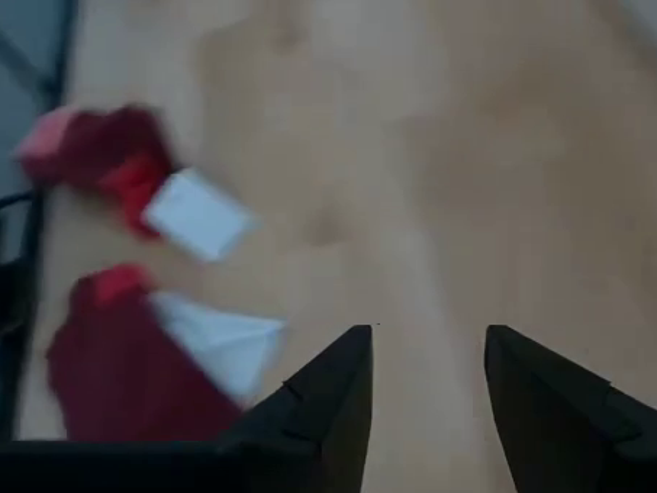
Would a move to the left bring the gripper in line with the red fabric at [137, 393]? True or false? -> True
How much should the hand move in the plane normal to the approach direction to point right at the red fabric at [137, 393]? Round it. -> Left by 5 in / down by 3 in
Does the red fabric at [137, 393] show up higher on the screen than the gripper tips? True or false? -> False
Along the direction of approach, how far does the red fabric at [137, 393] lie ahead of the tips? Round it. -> 4 in
